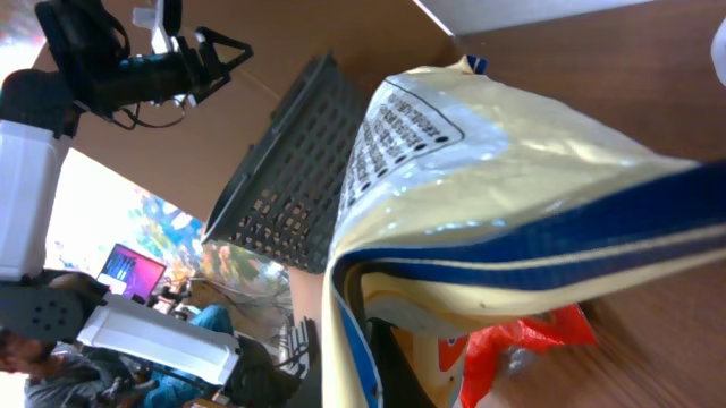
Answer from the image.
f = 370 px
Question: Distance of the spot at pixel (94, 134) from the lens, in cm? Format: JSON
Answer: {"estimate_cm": 91.6}

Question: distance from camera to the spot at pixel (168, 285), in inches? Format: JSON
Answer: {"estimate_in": 101.7}

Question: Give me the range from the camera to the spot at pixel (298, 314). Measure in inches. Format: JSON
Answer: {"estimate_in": 33.6}

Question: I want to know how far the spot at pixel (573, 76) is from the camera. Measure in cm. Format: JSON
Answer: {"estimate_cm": 53.1}

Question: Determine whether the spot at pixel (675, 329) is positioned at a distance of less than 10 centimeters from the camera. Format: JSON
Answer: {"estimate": false}

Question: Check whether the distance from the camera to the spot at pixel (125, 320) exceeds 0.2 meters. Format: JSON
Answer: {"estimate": true}

